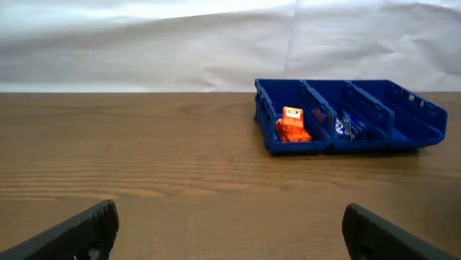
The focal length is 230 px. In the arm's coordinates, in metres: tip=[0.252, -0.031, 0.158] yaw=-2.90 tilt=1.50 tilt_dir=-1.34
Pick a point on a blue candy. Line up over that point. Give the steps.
Blue candy: at (348, 126)
Where the gripper would land: below the picture
Gap right in the picture: about 0.213 m
Gap up in the picture: about 0.320 m
Picture right, in the arm's axes = (cos(yaw), sin(yaw)) = (cos(-2.90), sin(-2.90)) = (-0.971, -0.239)
Picture up, in the arm's axes = (-sin(yaw), cos(yaw)) = (0.239, -0.971)
Move = gap right * picture right + gap up * picture up = 0.213 * (-0.971, -0.239) + 0.320 * (0.239, -0.971) = (-0.130, -0.362) m
Target = tip + move = (0.252, -0.031) + (-0.130, -0.362) = (0.122, -0.393) m
Length of the move = sqrt((-0.130)^2 + (-0.362)^2) = 0.385 m
Already lined up (within 0.02 m)? 0.385 >= 0.02, so no
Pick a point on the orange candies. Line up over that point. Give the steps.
Orange candies: at (293, 124)
Where the gripper would land: below the picture
Gap right in the picture: about 0.105 m
Gap up in the picture: about 0.292 m
Picture right, in the arm's axes = (cos(yaw), sin(yaw)) = (cos(-2.90), sin(-2.90)) = (-0.971, -0.239)
Picture up, in the arm's axes = (-sin(yaw), cos(yaw)) = (0.239, -0.971)
Move = gap right * picture right + gap up * picture up = 0.105 * (-0.971, -0.239) + 0.292 * (0.239, -0.971) = (-0.032, -0.309) m
Target = tip + move = (0.252, -0.031) + (-0.032, -0.309) = (0.220, -0.340) m
Length of the move = sqrt((-0.032)^2 + (-0.309)^2) = 0.311 m
Already lined up (within 0.02 m)? 0.311 >= 0.02, so no
